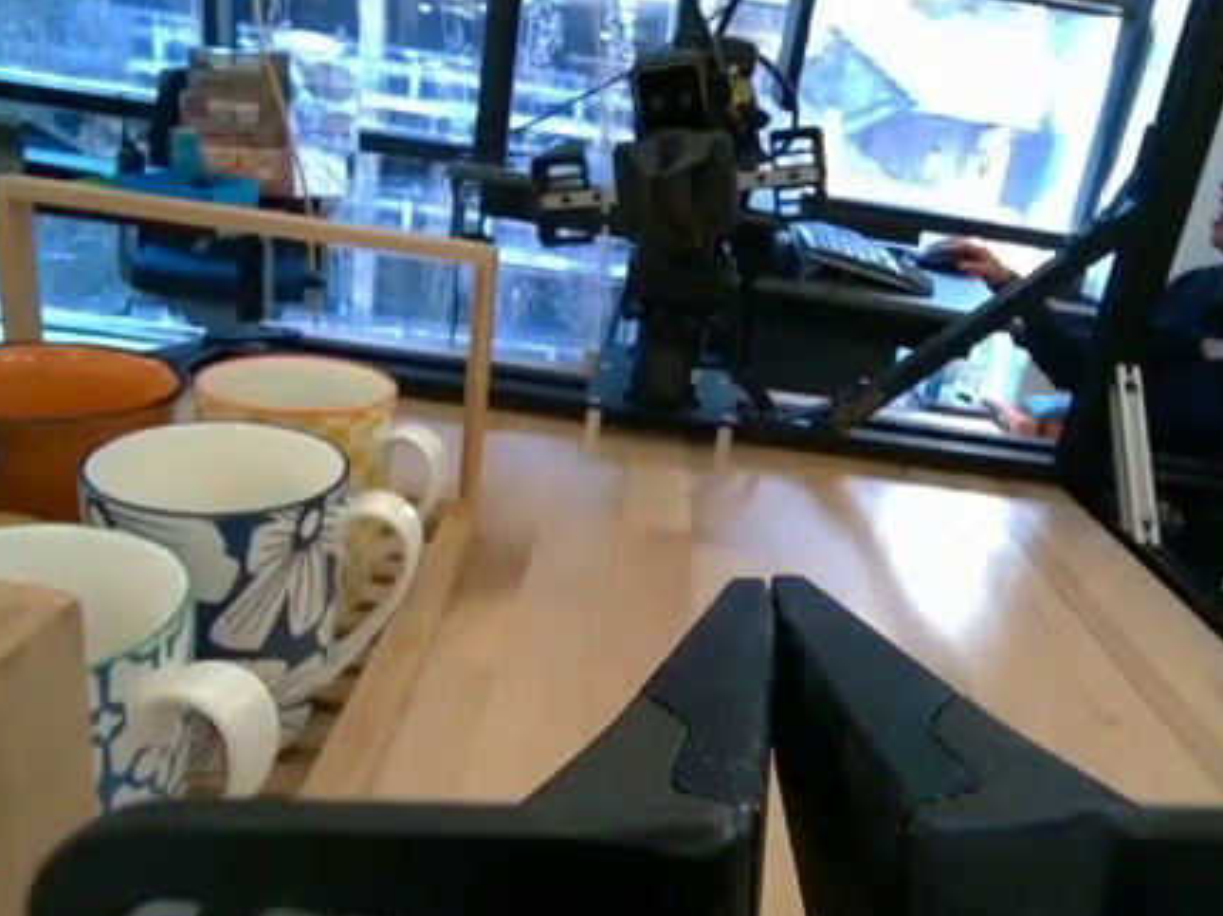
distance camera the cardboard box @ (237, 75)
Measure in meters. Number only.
2.185
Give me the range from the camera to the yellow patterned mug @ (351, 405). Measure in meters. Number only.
0.421
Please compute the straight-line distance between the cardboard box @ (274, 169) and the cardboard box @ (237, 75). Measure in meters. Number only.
0.227
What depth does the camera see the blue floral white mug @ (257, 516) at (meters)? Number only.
0.287
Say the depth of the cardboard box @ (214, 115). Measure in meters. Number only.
2.196
